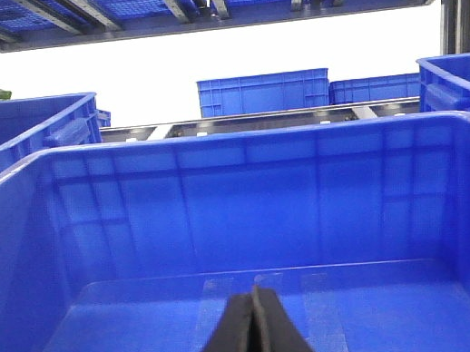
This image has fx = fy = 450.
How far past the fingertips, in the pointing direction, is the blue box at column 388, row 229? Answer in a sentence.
Projected onto the approach axis, the distance from the fingertips to the blue box at column 388, row 229 comes to 0.334 metres.
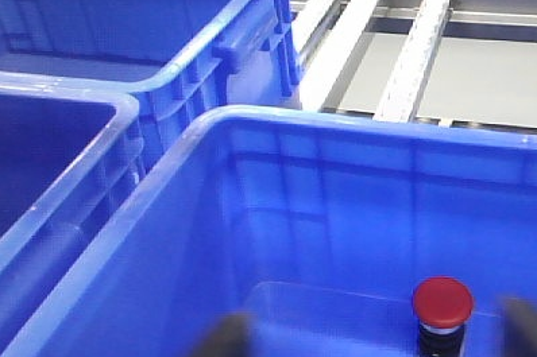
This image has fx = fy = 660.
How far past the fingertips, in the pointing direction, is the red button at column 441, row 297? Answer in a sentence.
Projected onto the approach axis, the distance from the fingertips to the red button at column 441, row 297 comes to 0.272 metres.
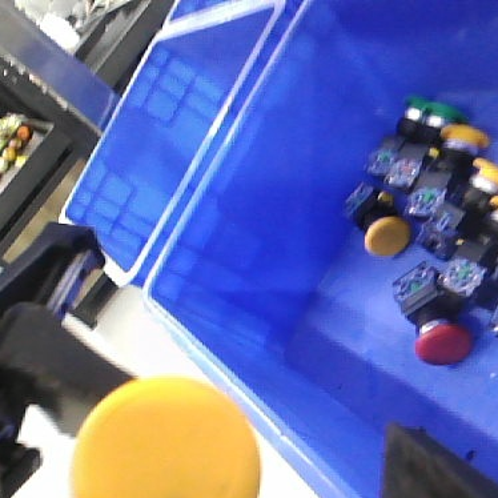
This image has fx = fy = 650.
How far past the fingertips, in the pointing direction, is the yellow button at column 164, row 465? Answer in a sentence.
Projected onto the approach axis, the distance from the fingertips to the yellow button at column 164, row 465 comes to 0.010 metres.
